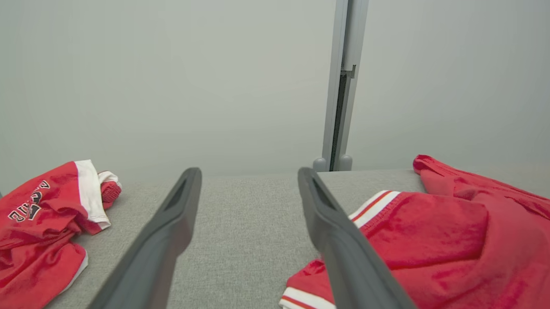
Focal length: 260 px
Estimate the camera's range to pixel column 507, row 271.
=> 18.9cm
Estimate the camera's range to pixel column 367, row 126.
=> 75.9cm
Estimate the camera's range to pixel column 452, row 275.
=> 18.8cm
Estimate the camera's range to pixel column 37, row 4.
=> 50.5cm
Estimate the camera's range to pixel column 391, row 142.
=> 79.0cm
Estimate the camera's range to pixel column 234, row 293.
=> 21.9cm
